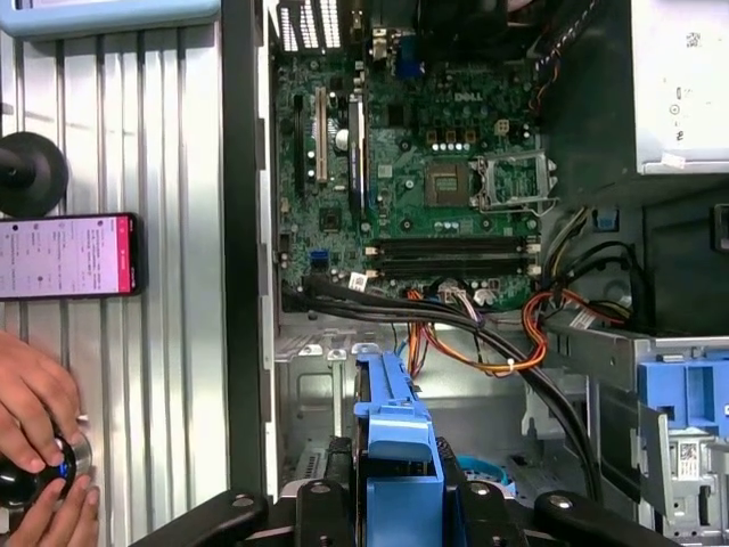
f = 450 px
estimated depth of the bracket at <393, 438>:
12.6cm
the spot at pixel <252, 185> vs the spot at pixel <314, 130> nearer:
the spot at pixel <252, 185>
the phone at <68, 256> depth (from camera):
42.5cm
the spot at pixel <23, 398> depth value:
38.3cm
the motherboard at <433, 184> depth value:
42.2cm
